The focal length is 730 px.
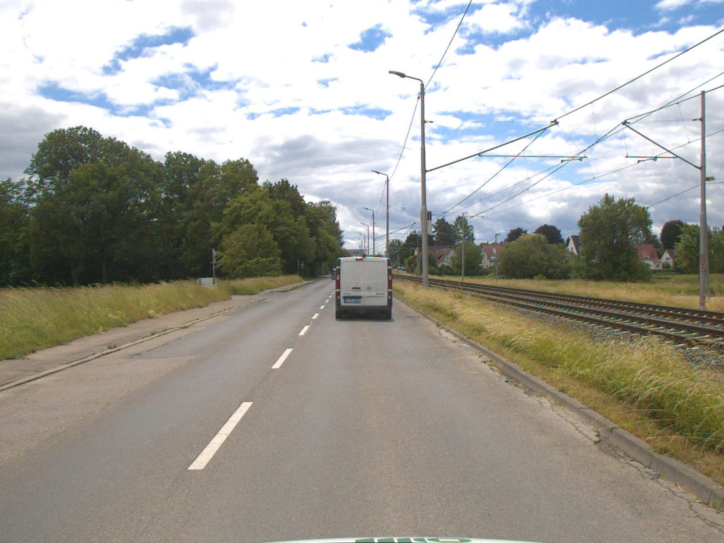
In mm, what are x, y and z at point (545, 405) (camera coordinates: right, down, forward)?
(2188, 1521, 8690)

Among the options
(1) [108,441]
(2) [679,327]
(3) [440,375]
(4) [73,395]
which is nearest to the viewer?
(1) [108,441]

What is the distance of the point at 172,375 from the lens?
38.2 ft

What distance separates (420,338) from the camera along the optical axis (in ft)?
56.7

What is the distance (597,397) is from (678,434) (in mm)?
1815

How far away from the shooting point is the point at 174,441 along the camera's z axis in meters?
6.73

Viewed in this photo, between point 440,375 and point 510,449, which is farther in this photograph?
point 440,375

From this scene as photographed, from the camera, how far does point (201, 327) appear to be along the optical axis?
70.8 feet

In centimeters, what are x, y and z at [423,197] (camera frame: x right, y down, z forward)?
(247, -283, 2942)

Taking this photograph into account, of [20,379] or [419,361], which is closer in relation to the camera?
[20,379]

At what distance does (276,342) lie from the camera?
642 inches

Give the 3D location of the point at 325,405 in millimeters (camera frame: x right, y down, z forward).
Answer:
(-419, 1479, 8481)

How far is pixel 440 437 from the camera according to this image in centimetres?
694

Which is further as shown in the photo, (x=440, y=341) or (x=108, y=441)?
(x=440, y=341)

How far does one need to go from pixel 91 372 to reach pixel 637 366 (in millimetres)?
8885

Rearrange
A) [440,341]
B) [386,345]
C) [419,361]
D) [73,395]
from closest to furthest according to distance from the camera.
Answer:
[73,395] < [419,361] < [386,345] < [440,341]

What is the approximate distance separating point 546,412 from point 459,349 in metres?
6.70

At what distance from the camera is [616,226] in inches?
2928

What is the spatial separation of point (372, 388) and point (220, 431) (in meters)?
3.13

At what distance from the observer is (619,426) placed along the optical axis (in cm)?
707

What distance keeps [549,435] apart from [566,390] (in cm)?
234

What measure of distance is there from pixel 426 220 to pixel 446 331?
10.8 m

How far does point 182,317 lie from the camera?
2605cm
